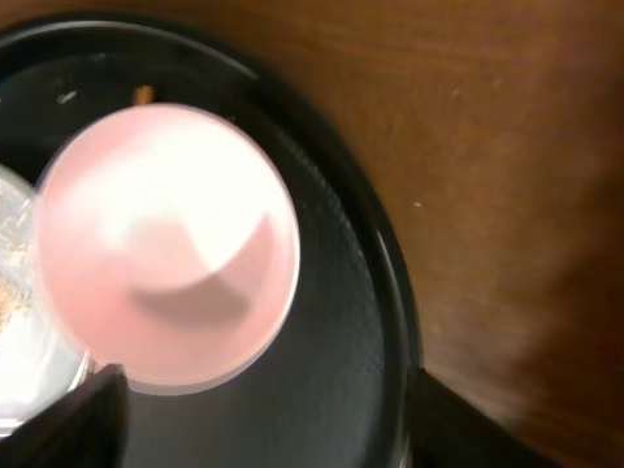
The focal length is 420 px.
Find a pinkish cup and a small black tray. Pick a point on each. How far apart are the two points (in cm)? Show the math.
Pinkish cup: pixel (167, 228), depth ≈ 22.7 cm
Small black tray: pixel (308, 411), depth ≈ 21.8 cm
Gap in the image plane ≈ 12.1 cm
Depth gap = 22.7 - 21.8 = 0.9 cm
Total distance = √(gap in the image plane² + depth gap²) = √(12.1² + 0.9²) = 12.1 cm
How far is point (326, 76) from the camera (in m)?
0.212
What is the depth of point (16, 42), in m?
0.236
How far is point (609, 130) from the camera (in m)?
0.183
